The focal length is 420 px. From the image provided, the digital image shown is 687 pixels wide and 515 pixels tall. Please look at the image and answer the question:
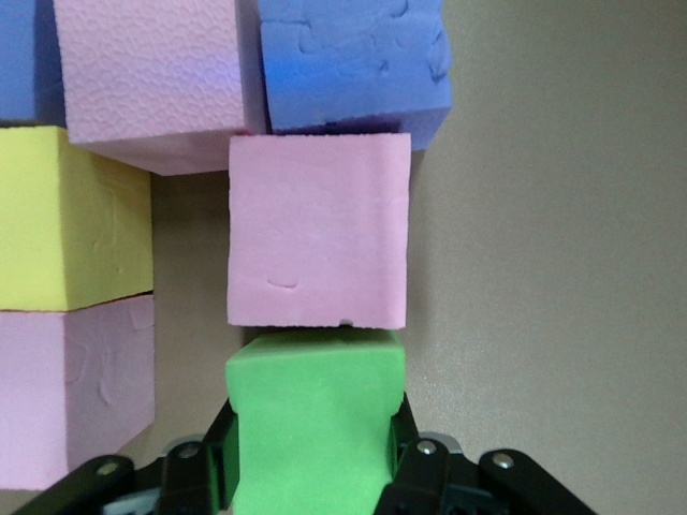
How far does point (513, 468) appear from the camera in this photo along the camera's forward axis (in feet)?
0.34

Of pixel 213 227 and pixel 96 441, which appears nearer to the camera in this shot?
pixel 96 441

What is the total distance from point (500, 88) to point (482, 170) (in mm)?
38

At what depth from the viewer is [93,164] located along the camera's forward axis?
15.8 centimetres

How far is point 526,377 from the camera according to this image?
0.19 meters

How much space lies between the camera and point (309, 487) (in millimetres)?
137

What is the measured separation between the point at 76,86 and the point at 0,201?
4.8 cm

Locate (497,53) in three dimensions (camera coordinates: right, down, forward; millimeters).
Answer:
(70, -95, 189)

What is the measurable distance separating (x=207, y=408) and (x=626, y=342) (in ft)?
0.66

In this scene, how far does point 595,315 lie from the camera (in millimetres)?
191

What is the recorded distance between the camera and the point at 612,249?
18.9cm

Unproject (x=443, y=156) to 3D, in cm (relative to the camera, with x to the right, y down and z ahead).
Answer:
(4.5, -4.8, 19.2)

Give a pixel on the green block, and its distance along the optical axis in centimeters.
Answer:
(312, 414), 13.6 centimeters

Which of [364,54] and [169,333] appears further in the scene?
[169,333]

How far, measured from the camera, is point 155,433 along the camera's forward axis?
204 millimetres

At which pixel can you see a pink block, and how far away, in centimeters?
(319, 230), 13.6 centimeters

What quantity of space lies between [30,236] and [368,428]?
13.3cm

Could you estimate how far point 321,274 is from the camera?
0.14 metres

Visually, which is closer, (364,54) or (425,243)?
(364,54)
